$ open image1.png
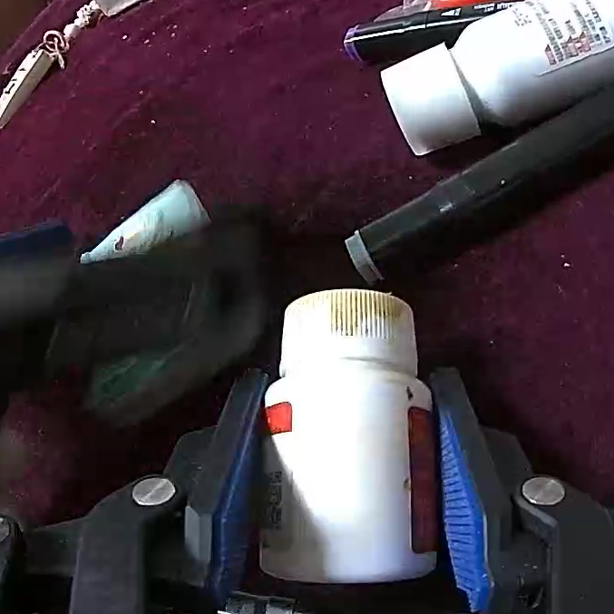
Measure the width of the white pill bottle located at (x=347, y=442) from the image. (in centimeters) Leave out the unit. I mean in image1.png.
3.0

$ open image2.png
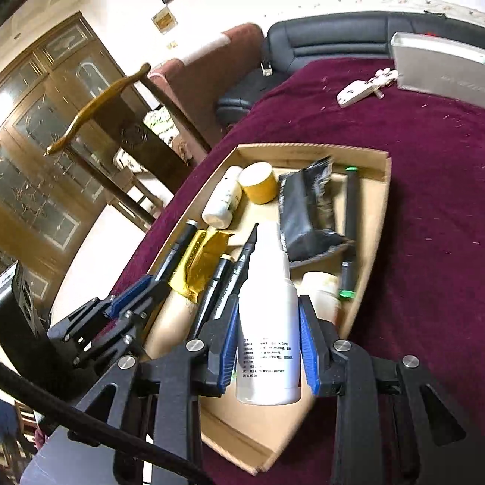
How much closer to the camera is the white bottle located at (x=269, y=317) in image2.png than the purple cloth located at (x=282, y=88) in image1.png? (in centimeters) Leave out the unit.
13.4

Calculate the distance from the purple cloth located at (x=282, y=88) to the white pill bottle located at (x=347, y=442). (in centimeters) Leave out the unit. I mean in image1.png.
17.3

